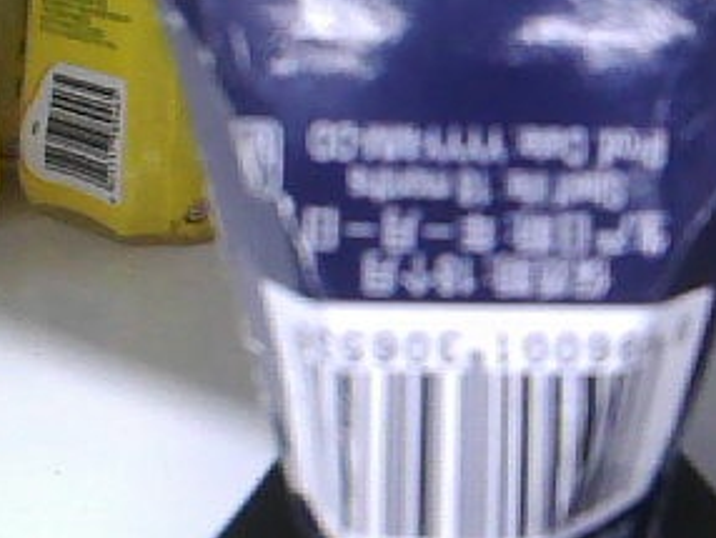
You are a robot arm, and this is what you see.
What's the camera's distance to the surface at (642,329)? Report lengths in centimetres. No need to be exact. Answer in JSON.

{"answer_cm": 7}

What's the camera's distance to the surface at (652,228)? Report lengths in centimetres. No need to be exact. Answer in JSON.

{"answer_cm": 7}

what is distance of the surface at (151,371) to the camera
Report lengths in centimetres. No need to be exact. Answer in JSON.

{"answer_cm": 26}

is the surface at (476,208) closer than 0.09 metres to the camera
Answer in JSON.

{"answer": true}

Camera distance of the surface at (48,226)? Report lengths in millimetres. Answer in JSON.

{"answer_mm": 323}

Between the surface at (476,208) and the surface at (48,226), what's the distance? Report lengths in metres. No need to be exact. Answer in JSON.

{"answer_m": 0.27}

